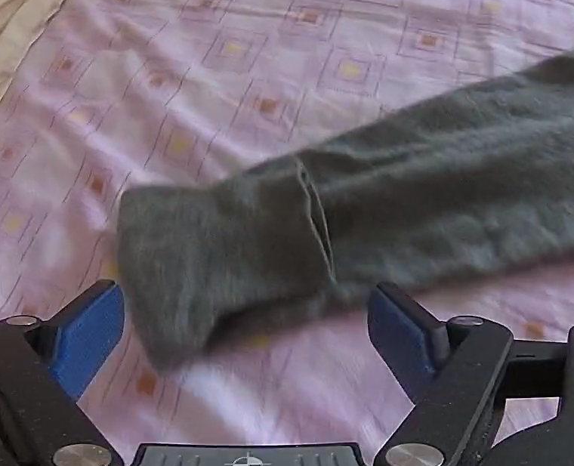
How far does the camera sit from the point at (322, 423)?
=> ~24.8 cm
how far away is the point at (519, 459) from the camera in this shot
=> ~6.4 cm
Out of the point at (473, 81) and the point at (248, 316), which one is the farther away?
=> the point at (473, 81)
